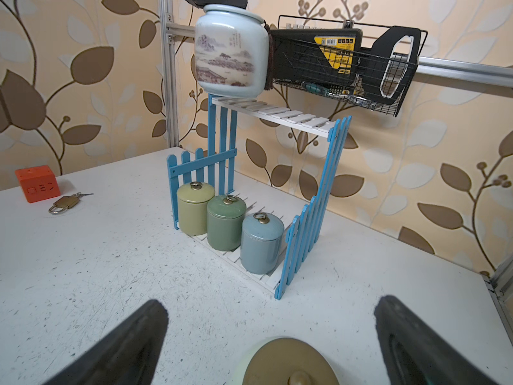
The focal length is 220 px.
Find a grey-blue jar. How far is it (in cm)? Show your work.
Pixel: (263, 227)
Endpoints: (253, 273), (266, 213)
Span in pixels = sqrt((266 - 253)^2 + (273 - 213)^2) = 61 px
Actual span: about 11.3 cm
Distance from the camera = focal length * actual span / span in pixels = 220 * 11.3 / 61 = 40.8 cm
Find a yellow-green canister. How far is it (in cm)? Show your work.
Pixel: (195, 193)
Endpoints: (195, 182), (195, 235)
Span in pixels = 235 - 182 = 53 px
Actual span: about 11.1 cm
Distance from the camera = focal length * actual span / span in pixels = 220 * 11.1 / 53 = 46.1 cm
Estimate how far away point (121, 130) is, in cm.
81.2
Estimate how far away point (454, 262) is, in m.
0.585
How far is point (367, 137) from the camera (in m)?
0.603
